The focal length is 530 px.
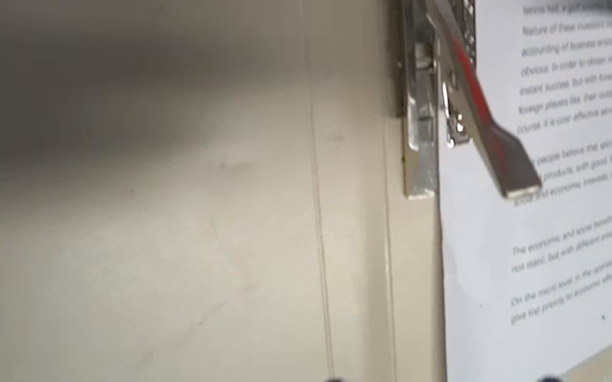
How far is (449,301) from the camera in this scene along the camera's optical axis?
0.615ft

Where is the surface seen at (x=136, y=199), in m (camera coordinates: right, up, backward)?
(-0.039, -0.001, -0.147)

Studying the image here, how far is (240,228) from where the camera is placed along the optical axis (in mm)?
157

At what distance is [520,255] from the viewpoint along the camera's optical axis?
19.1cm

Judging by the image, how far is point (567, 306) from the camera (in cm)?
20.7

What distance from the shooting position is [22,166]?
0.452ft

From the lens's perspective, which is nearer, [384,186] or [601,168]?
[384,186]

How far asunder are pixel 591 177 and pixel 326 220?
0.108 metres

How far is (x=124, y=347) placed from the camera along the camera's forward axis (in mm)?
159

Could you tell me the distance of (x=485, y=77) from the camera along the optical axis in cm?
16.3

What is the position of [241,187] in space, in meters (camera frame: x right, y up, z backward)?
(-0.015, 0.002, -0.153)

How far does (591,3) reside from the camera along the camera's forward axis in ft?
0.546

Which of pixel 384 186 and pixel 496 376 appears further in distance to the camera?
pixel 496 376

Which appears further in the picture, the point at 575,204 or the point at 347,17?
the point at 575,204

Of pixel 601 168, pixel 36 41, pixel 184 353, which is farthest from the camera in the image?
pixel 601 168

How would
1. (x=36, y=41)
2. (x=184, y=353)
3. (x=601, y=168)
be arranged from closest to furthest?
1. (x=36, y=41)
2. (x=184, y=353)
3. (x=601, y=168)

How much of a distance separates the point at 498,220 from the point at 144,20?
0.411 ft

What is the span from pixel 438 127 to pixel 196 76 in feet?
0.236

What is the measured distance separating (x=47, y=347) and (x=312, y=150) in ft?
0.247

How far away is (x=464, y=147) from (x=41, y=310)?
119mm

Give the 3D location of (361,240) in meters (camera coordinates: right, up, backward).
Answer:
(0.018, -0.014, -0.169)

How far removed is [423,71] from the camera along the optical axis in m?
0.154
